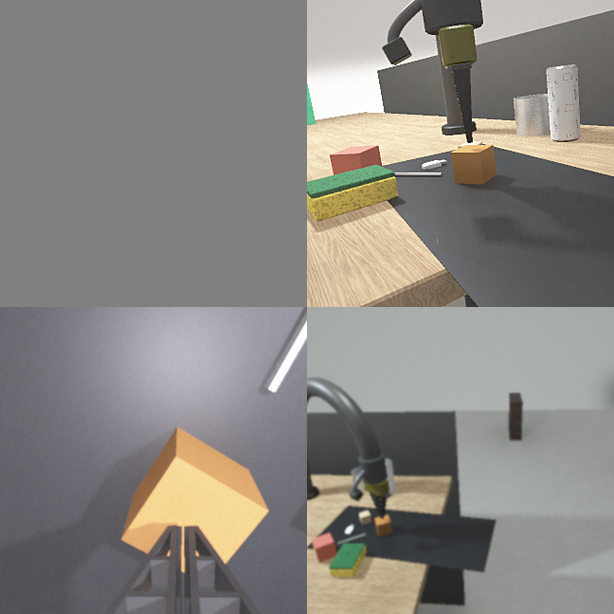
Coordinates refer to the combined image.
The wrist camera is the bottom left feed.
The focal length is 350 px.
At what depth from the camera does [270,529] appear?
0.183 meters

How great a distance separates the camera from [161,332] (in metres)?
0.153

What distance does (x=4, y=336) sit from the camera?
15.8 cm

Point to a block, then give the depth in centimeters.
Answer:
(194, 497), 13.3 centimeters

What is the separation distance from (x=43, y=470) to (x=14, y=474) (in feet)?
0.052

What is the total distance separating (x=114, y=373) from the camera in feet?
0.527

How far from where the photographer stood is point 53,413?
0.555 ft

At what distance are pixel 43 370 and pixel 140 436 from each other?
0.175ft

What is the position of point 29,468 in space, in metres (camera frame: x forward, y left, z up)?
(0.180, 0.063, -0.004)

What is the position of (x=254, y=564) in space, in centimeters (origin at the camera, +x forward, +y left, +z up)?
(19.1, -5.6, -5.8)

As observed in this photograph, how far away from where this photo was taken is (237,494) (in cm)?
13.1

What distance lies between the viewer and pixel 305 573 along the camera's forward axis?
0.191 m

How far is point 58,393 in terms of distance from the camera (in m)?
0.166
